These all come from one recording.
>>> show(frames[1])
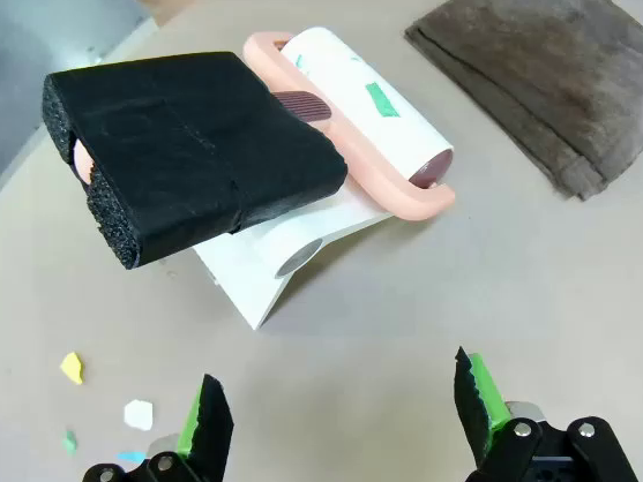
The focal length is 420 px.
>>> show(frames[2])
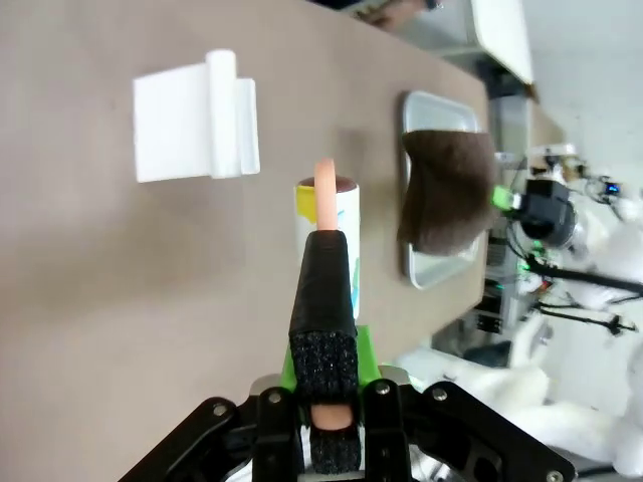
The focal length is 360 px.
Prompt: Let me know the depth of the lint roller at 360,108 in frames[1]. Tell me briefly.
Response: Approximately 18.7 centimeters.

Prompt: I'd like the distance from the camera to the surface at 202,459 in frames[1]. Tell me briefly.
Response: Roughly 9.9 centimeters from the viewpoint.

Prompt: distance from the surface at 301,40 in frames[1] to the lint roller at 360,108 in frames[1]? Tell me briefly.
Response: Somewhere around 5.3 centimeters.

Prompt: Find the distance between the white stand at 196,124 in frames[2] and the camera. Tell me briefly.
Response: 29.0 centimeters from the camera.

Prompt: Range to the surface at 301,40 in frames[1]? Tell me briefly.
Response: I'd estimate 20.0 centimeters.

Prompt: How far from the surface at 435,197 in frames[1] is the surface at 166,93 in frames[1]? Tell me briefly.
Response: Roughly 12.0 centimeters.

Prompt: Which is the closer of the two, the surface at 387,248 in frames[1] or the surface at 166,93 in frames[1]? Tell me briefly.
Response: That's the surface at 166,93 in frames[1].

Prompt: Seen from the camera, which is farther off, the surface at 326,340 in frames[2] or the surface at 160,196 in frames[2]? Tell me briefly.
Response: It would be the surface at 160,196 in frames[2].

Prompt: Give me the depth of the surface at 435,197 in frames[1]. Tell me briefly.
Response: Maybe 18.1 centimeters.

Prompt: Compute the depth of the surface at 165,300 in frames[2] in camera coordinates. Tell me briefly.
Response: Looks like 35.3 centimeters.

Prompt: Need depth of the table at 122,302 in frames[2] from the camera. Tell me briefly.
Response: The depth is 31.9 centimeters.

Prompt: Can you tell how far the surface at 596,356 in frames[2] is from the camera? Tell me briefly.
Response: About 283.5 centimeters.

